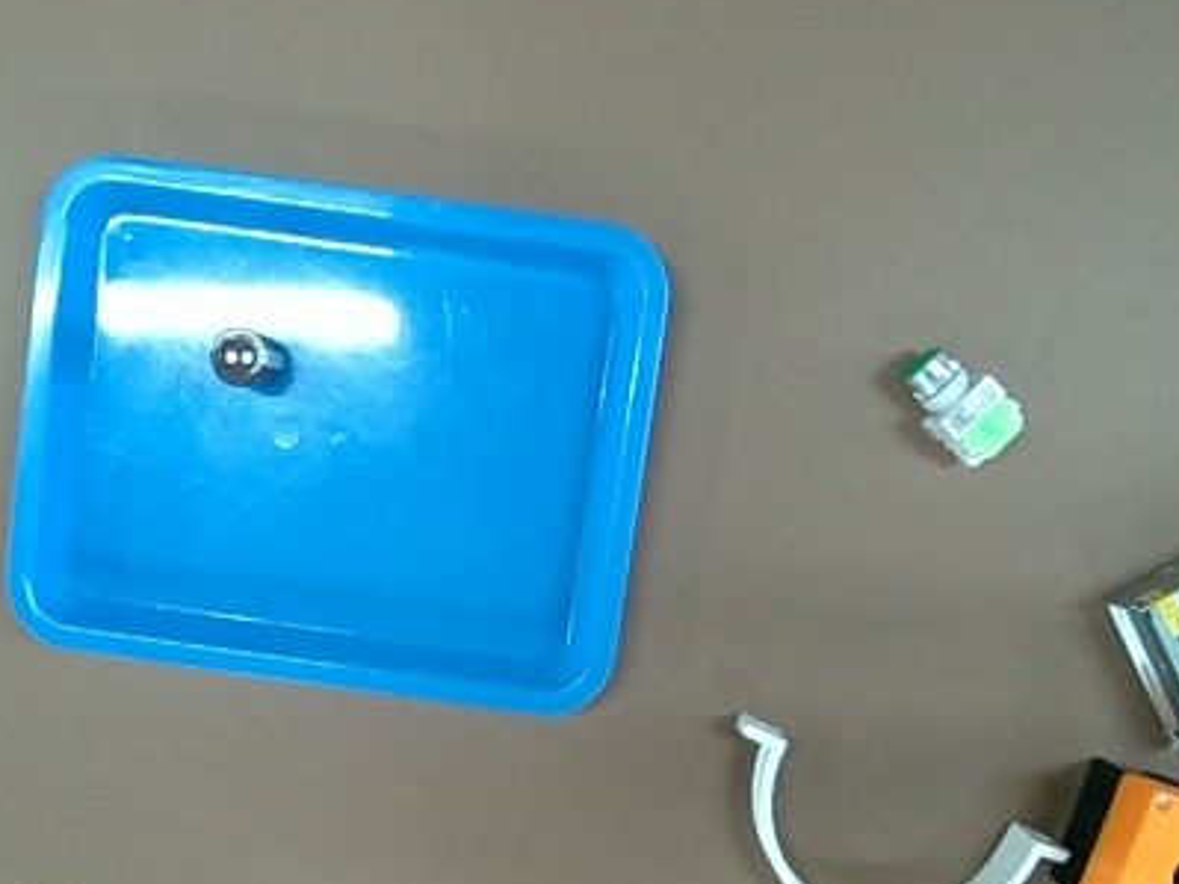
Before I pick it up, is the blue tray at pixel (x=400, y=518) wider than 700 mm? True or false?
False.
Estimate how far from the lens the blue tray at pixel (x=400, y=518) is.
Roughly 25.3 in.
